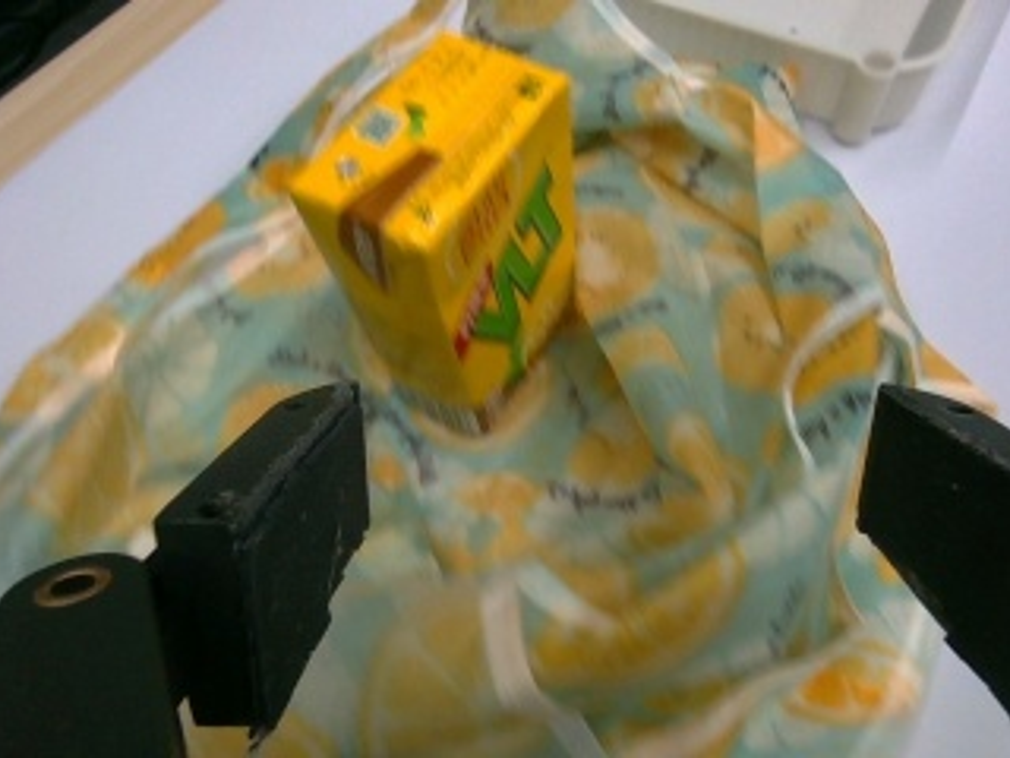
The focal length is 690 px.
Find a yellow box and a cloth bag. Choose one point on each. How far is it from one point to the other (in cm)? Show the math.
Yellow box: at (430, 197), depth ~ 15.4 cm
Cloth bag: at (654, 623), depth ~ 16.9 cm
Difference across the image ~ 11.4 cm
Depth difference = 16.9 - 15.4 = 1.5 cm
Straight-line distance = sqrt(difference across the image**2 + depth difference**2) = sqrt(11.4**2 + 1.5**2) = 11.5 cm
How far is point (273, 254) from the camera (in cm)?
25.7
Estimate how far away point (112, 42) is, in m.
0.403
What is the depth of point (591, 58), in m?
0.264
